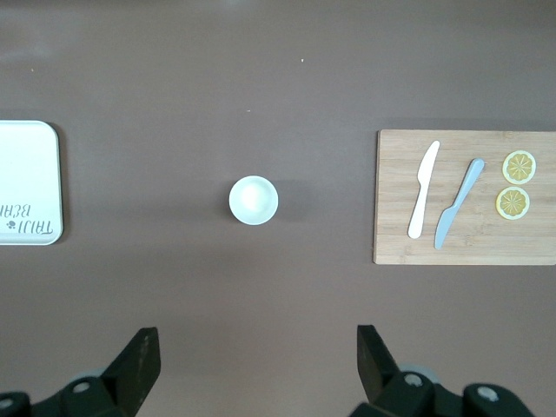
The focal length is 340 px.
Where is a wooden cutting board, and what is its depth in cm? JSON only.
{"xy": [481, 238], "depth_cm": 59.8}
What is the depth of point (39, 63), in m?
0.578
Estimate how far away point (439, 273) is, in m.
0.616
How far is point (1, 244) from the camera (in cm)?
60.5
